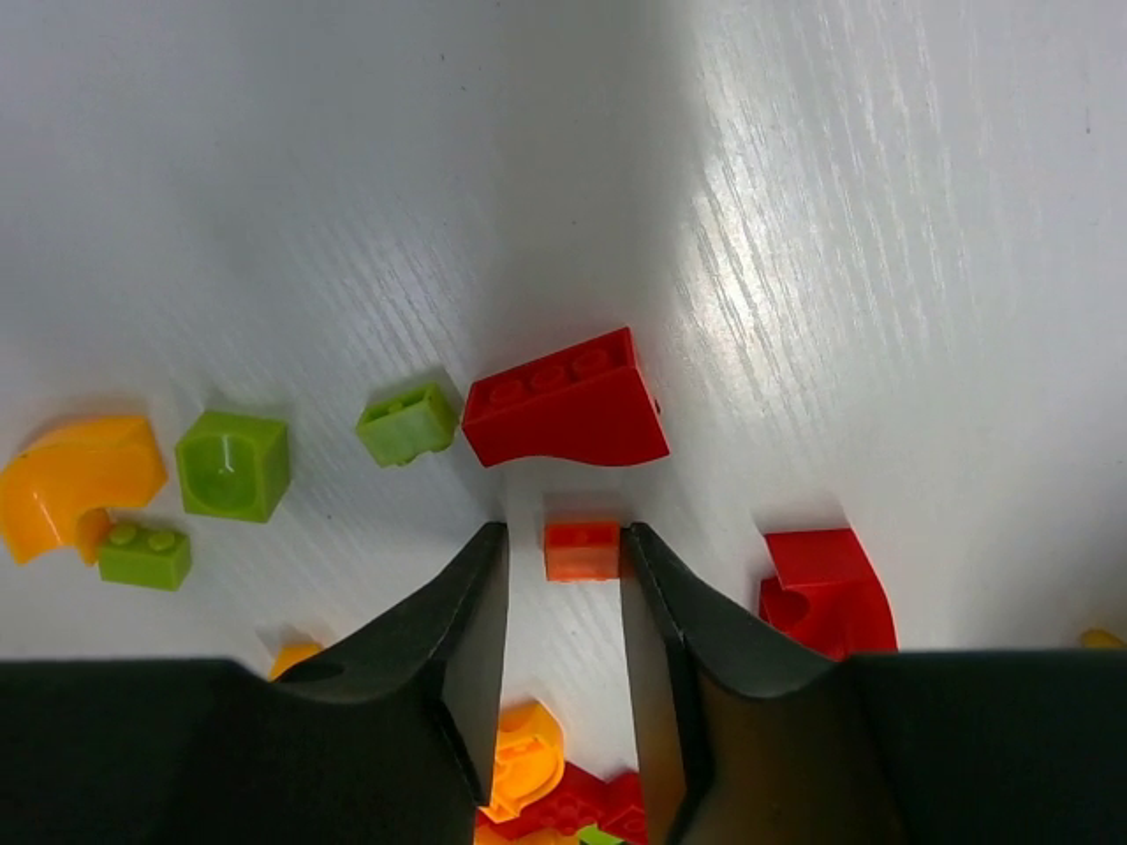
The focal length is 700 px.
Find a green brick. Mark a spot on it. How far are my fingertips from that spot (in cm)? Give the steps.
Where the fingertips would meet: at (563, 531), depth ≈ 14.9 cm
Green brick: at (405, 426), depth ≈ 12.9 cm
Ahead = object depth - fingertip depth = 12.9 - 14.9 = -2.0 cm
Right of the fingertips ≈ -2.9 cm
Down from the fingertips ≈ -2.2 cm
Total distance = √(ahead² + right² + down²) = √((-2.0)² + (-2.9)² + (-2.2)²) = 4.2 cm
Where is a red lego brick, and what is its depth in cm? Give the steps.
Position in the image: (581, 405)
Edge pixels: (476, 452), (647, 391)
Apparent size = √((647 - 476)² + (452 - 391)²) = 182 px
Physical size ≈ 3.1 cm
Depth = focal length × physical size / apparent size = 700 × 3.1 / 182 = 11.9 cm
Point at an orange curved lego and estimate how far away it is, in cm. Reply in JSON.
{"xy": [88, 467], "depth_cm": 13.3}
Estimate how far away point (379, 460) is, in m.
0.13
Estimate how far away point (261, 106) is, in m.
0.10
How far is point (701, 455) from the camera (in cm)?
14.0
